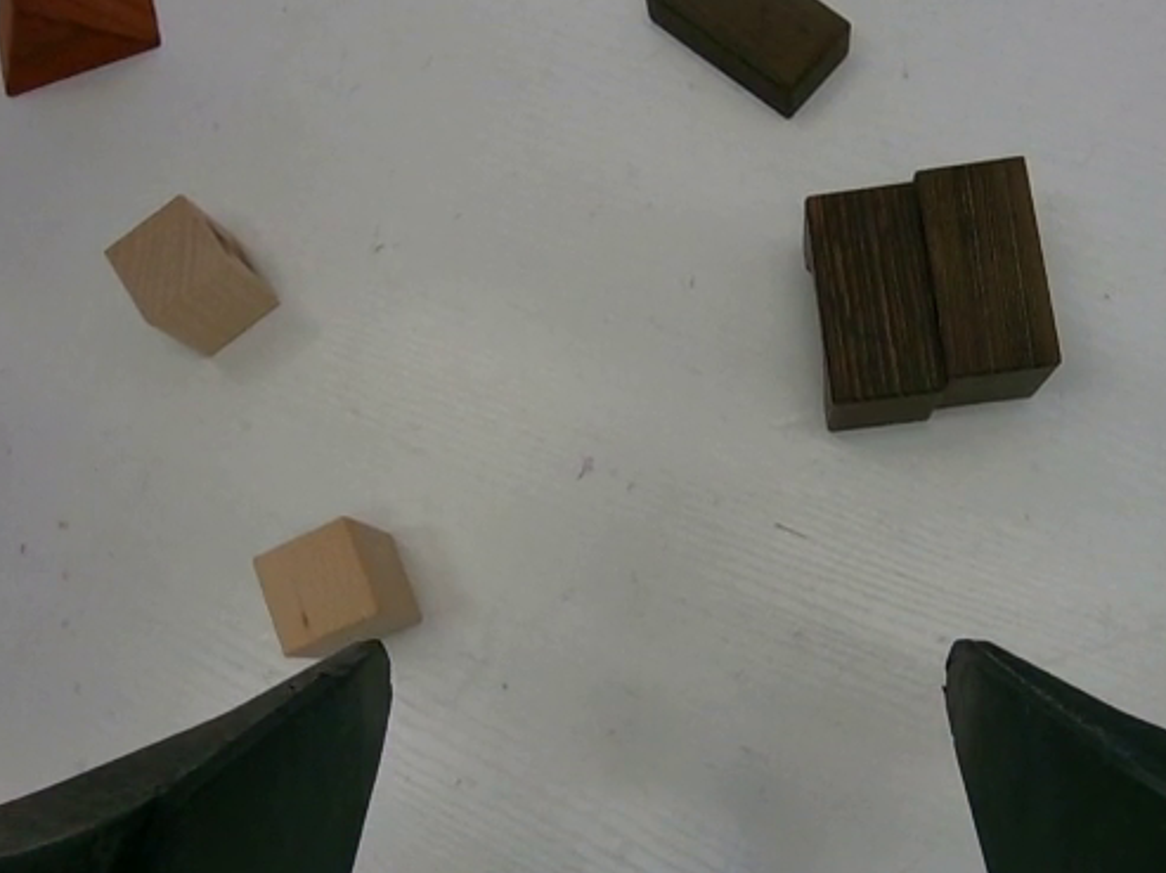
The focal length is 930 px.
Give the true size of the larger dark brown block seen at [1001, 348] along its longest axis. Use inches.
2.4 inches

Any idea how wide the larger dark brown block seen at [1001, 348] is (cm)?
2.8 centimetres

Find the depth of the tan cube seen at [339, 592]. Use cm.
24.7 centimetres

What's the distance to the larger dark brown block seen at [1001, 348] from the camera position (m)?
0.237 metres

